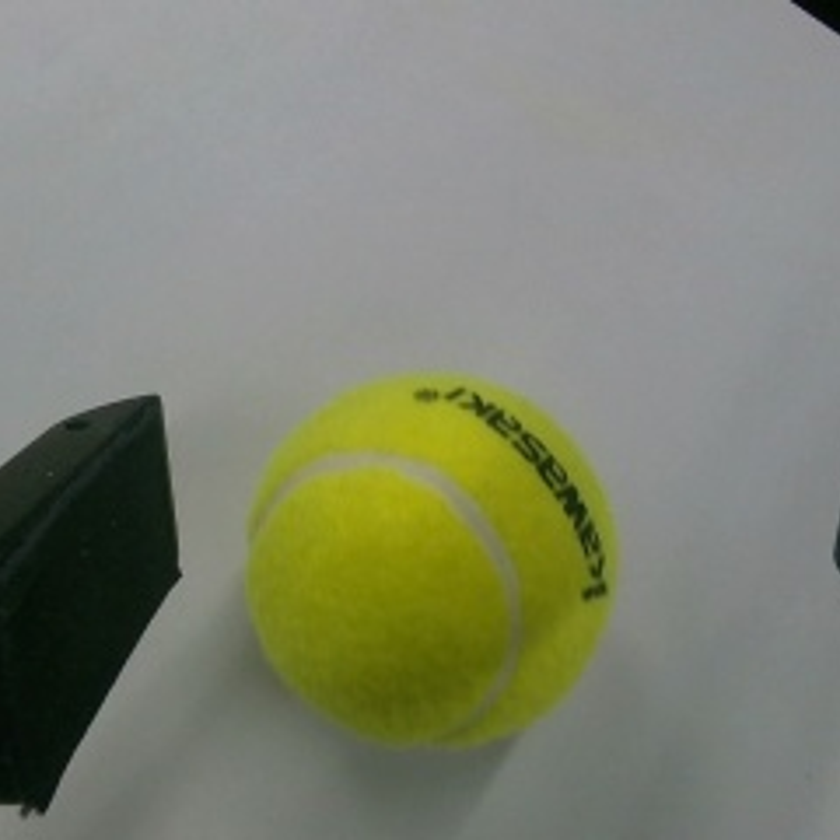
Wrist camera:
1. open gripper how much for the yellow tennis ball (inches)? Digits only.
2.4
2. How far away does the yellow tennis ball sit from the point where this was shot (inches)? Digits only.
4.3
